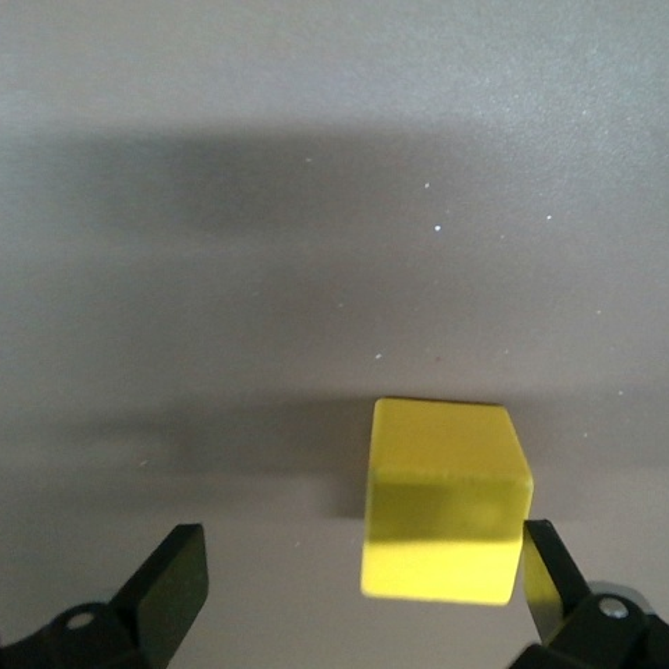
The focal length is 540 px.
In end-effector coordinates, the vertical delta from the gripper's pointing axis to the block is 20 millimeters up.
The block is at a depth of 152 millimeters.
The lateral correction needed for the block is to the right.
